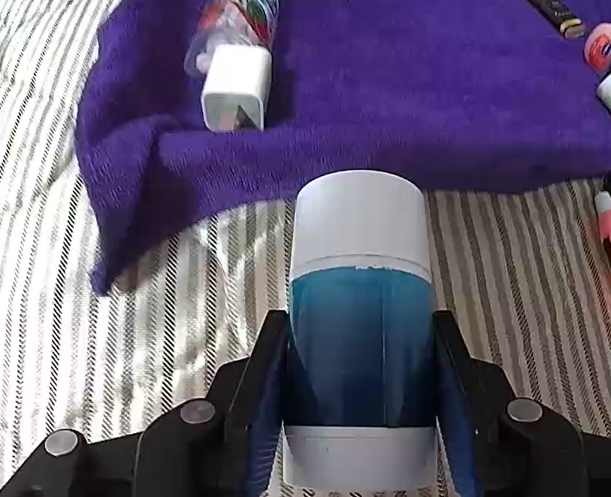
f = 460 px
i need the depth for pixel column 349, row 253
Around 3.9 inches.
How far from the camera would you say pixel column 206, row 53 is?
Around 7.4 inches.
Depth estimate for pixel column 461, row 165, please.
Around 7.1 inches.
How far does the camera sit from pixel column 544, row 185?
Around 7.9 inches.
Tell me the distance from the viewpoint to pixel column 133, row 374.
Around 6.3 inches.
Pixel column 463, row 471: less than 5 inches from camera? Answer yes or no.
Yes.
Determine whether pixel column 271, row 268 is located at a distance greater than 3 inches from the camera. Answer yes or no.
Yes.
